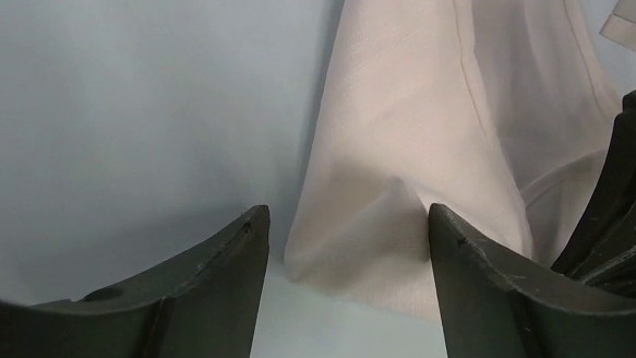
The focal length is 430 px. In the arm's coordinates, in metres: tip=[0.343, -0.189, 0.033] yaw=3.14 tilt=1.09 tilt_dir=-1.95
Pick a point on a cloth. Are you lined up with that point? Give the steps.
Cloth: pixel (471, 100)
Spot straight below the gripper: (325, 214)
Offset right in the image ≈ 0.091 m
Offset up in the image ≈ 0.056 m
Image right, in the arm's axes = (cos(yaw), sin(yaw)) = (cos(3.14), sin(3.14)) = (-1.000, 0.002)
Image up, in the arm's axes = (-sin(yaw), cos(yaw)) = (-0.002, -1.000)
Move = offset right · image right + offset up · image up = 0.091 · (-1.000, 0.002) + 0.056 · (-0.002, -1.000) = (-0.091, -0.056) m
Goal = tip + move = (0.343, -0.189) + (-0.091, -0.056) = (0.252, -0.245) m
Distance to move = √((-0.091)² + (-0.056)²) = 0.107 m
Lined up (within 0.02 m)? 0.107 ≥ 0.02, so no
